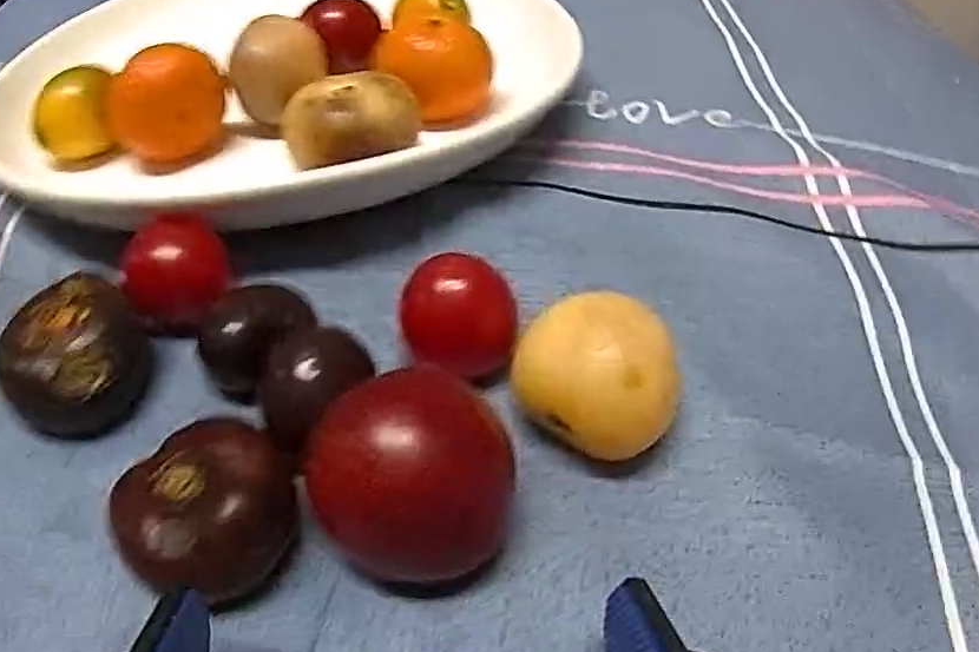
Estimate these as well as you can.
1. What distance separates the dark purple fruit at (254, 316) from the camera? [m]
0.173 m
2. Tell me the width of the tan round fruit at (595, 369) in the real world. [m]
0.038 m
3. When you look at this picture and think about how far things are from the camera, which would you say is nearer, the tan round fruit at (595, 369) or the white dish?
the tan round fruit
